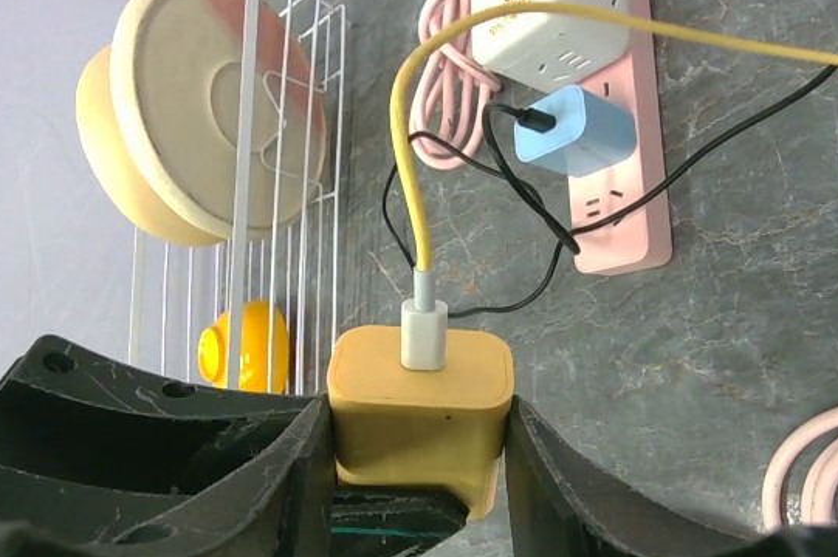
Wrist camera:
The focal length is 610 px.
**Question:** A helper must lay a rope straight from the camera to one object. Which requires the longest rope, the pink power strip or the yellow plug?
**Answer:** the pink power strip

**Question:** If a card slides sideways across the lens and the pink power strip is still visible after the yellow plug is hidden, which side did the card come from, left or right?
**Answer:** left

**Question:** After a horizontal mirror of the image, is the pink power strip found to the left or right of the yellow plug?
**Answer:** left

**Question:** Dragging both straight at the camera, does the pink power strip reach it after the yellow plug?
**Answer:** yes

